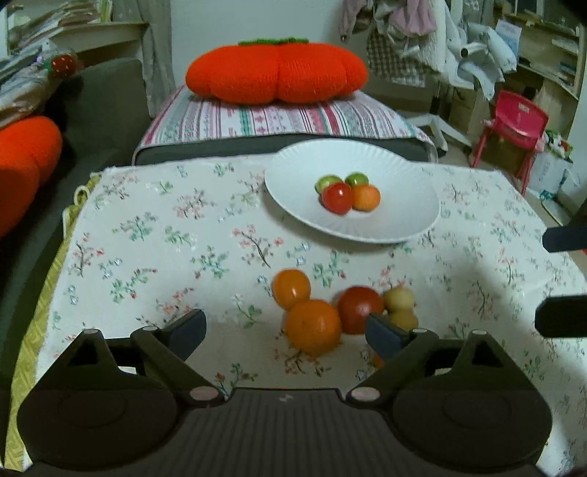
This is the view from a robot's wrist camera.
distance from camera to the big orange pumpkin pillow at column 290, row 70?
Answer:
Approximately 379 mm.
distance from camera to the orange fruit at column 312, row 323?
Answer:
Approximately 195 mm.
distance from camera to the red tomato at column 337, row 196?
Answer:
Approximately 299 mm.
